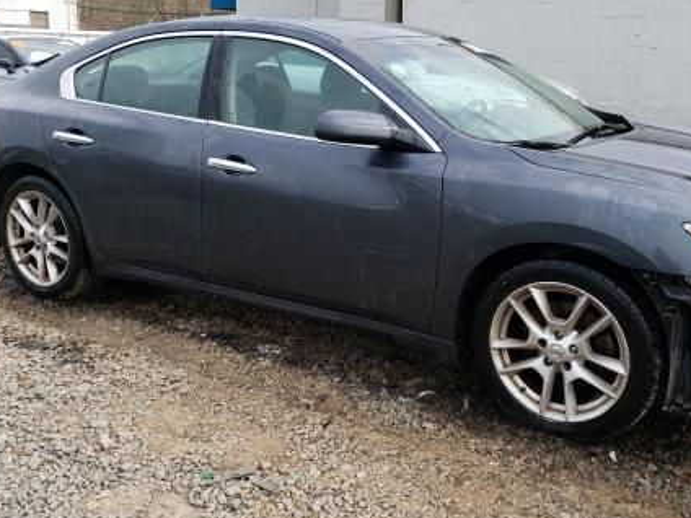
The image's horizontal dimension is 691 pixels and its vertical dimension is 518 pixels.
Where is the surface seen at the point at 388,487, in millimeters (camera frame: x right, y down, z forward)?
(158, 833, 3017)

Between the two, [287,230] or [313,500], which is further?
[287,230]

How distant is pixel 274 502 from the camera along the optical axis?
9.64 ft

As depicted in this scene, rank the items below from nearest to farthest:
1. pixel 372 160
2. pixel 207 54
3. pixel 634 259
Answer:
pixel 634 259
pixel 372 160
pixel 207 54

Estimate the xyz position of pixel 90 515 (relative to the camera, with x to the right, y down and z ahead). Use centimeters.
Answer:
(-86, 87, 287)

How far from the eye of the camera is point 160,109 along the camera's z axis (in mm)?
4261

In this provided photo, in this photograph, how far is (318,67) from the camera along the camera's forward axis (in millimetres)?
3828

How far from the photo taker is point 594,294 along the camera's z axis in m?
3.03

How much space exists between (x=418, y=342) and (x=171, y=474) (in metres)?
1.13

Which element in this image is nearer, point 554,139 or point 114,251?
point 554,139

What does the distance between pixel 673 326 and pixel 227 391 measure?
1973mm

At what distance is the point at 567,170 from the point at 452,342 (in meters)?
0.85

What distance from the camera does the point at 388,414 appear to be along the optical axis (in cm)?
358

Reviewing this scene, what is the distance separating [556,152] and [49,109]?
9.28 ft

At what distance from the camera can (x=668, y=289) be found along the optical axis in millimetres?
2892

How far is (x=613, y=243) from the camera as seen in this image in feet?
9.70

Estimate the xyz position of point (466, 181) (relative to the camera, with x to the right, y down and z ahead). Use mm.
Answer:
(486, -310, 3294)

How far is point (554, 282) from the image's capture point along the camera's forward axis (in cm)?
310

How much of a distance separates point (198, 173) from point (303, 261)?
0.71 meters

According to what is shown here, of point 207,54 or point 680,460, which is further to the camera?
point 207,54

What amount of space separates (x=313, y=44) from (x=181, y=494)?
2070 mm

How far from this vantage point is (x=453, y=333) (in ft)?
11.2

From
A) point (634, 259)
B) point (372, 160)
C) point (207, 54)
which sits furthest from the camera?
point (207, 54)
